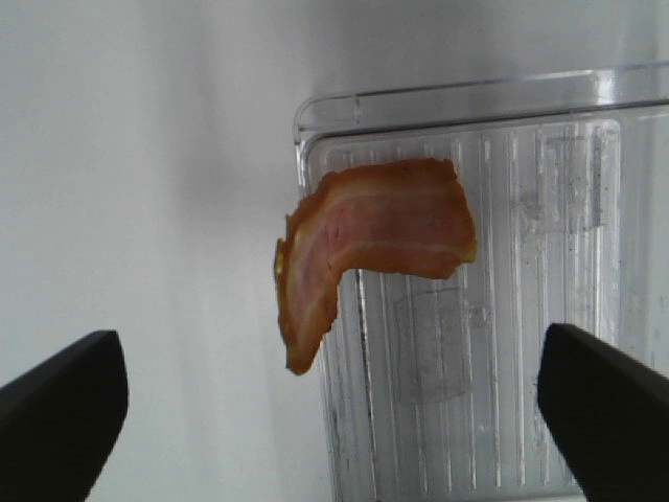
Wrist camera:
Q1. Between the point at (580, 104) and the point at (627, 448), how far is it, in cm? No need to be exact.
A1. Around 16cm

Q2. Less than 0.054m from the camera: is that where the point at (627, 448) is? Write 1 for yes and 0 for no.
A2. 0

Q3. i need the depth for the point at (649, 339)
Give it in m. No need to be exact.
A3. Around 0.23m

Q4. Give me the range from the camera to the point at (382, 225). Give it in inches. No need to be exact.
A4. Around 8in

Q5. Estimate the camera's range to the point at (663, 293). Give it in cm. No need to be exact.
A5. Around 22cm

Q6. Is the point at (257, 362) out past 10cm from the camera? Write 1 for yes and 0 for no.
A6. 1

